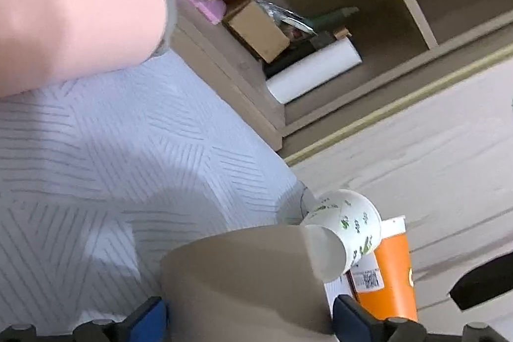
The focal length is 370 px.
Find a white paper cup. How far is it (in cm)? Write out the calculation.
Position in the image: (350, 222)
Endpoints: (317, 205), (359, 257)
Size in pixels = sqrt((359 - 317)**2 + (257 - 205)**2) = 67 px
Real size ~ 5.8 cm
Depth = focal length * real size / size in pixels = 370 * 5.8 / 67 = 32.0 cm
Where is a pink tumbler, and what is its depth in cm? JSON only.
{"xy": [28, 24], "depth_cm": 10.9}
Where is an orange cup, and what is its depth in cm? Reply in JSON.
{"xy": [383, 285], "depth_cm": 36.7}
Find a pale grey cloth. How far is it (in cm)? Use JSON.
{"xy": [42, 207], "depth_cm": 14.1}
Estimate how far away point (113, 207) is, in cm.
17.5
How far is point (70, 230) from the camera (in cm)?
15.0
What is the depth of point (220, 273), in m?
0.131
